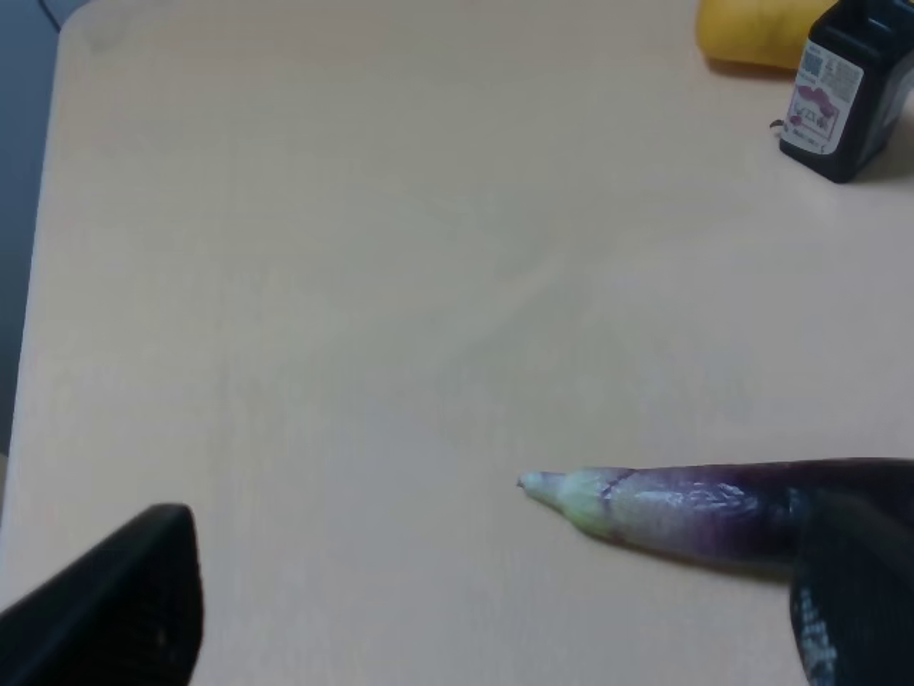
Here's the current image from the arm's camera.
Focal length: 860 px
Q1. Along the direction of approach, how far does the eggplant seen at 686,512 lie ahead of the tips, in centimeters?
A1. 14.8 centimeters

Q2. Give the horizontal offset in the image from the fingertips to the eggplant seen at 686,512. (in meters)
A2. right 0.073 meters

